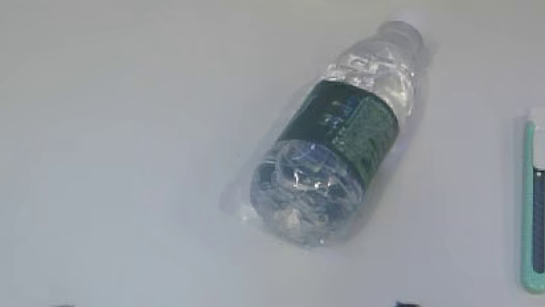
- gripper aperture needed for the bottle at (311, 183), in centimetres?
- Approximately 5.5 centimeters
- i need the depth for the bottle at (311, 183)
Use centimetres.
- Approximately 34.8 centimeters
